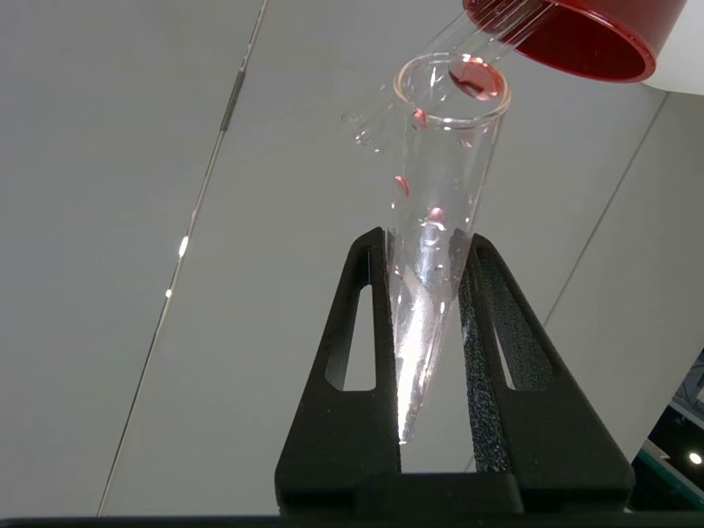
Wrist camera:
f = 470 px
**Question:** Depth reading at the dark red cup at x=578, y=37?
Options: 0.21m | 1.47m | 0.41m | 0.77m
**Answer:** 0.21m

**Question:** For this image, is the spot at pixel x=671, y=384 less than 1m away from the camera?
Options: No | Yes
**Answer:** Yes

**Question:** Which is nearest the camera out of the spot at pixel x=613, y=493 and the spot at pixel x=493, y=193?
Options: the spot at pixel x=493, y=193 | the spot at pixel x=613, y=493
**Answer:** the spot at pixel x=613, y=493

**Question:** Depth of the spot at pixel x=557, y=270 from the viewer?
Options: 1.09m | 0.54m | 0.27m
**Answer:** 0.54m

**Question:** When you look at this picture and think about how far things are from the camera, which would you say is nearer, the spot at pixel x=281, y=221 or the spot at pixel x=573, y=302?
Options: the spot at pixel x=573, y=302 | the spot at pixel x=281, y=221
**Answer:** the spot at pixel x=281, y=221

